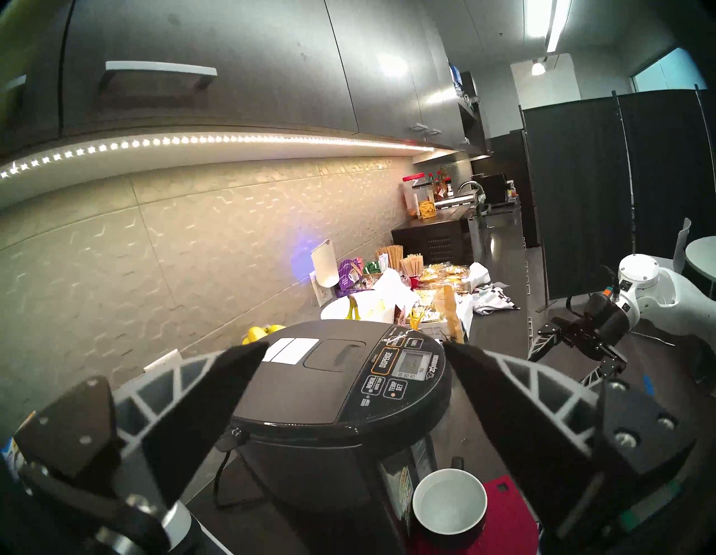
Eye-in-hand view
The distance from the camera to the point at column 501, row 140 is 134.5 in.
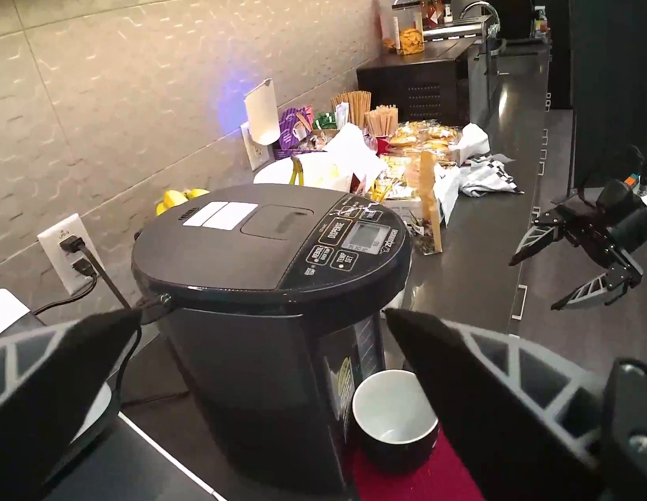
The distance from the camera to the point at column 431, row 278 is 30.7 in.
